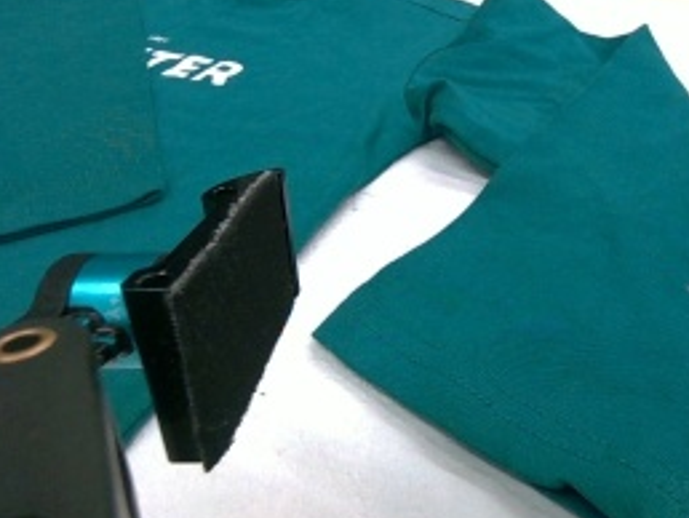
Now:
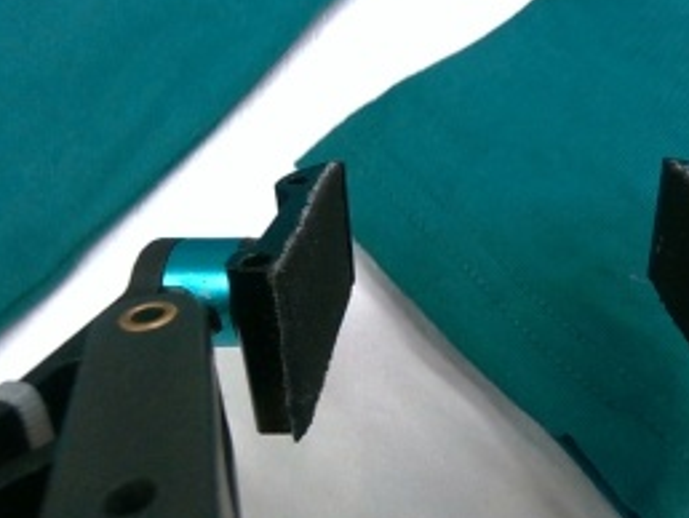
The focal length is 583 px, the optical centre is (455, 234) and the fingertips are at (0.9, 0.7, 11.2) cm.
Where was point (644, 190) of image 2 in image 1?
[581, 313]
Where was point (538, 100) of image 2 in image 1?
[489, 266]
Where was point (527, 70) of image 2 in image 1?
[477, 249]
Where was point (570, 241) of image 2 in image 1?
[535, 355]
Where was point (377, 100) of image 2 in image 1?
[370, 280]
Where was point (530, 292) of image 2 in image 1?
[513, 395]
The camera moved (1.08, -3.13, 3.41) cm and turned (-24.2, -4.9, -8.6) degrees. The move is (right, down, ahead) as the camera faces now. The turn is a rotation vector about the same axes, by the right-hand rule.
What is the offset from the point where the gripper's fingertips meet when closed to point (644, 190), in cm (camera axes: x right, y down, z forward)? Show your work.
Match in image 1: (581, 313)
Lens distortion: small
Without the rotation = (581, 313) rotated by (24.2, 4.9, 8.6) degrees = (644, 85)
Shift in y = 85 − 190 = -105 px
Pixels from centre = 85 − 234 = -149 px
Depth = (focal length × move down − pixels from centre × move ahead) / shift = (583 × (-3.13) − (-149) × 3.41) / (-105) = (-1824.79 − (-508.09)) / (-105) = -1316.7 / (-105) = 12.5 cm
Right of the camera = (x − centre x) × depth / focal length = (644 − 455) × 12.5 / 583 = 4.1 cm
Down from the camera = (y − centre y) × depth / focal length = (190 − 234) × 12.5 / 583 = -0.9 cm
From the fingertips = (right, down, depth) − fingertips = (4.1, -0.9, 12.5) − (0.9, 0.7, 11.2) = (3.2, -1.6, 1.3) cm
If I closed now, would that point be between the fingertips? no
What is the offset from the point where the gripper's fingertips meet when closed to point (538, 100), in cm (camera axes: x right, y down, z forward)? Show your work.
Match in image 1: (489, 266)
Lens distortion: small
Without the rotation = (489, 266) rotated by (24.2, 4.9, 8.6) degrees = (558, 19)
Shift in y = 19 − 100 = -81 px
Pixels from centre = 19 − 234 = -215 px
Depth = (focal length × move down − pixels from centre × move ahead) / shift = (583 × (-3.13) − (-215) × 3.41) / (-81) = (-1824.79 − (-733.15)) / (-81) = -1091.64 / (-81) = 13.5 cm
Right of the camera = (x − centre x) × depth / focal length = (538 − 455) × 13.5 / 583 = 1.9 cm
Down from the camera = (y − centre y) × depth / focal length = (100 − 234) × 13.5 / 583 = -3.1 cm
From the fingertips = (right, down, depth) − fingertips = (1.9, -3.1, 13.5) − (0.9, 0.7, 11.2) = (1.0, -3.8, 2.3) cm
If I closed now, would that point be between the fingertips? no
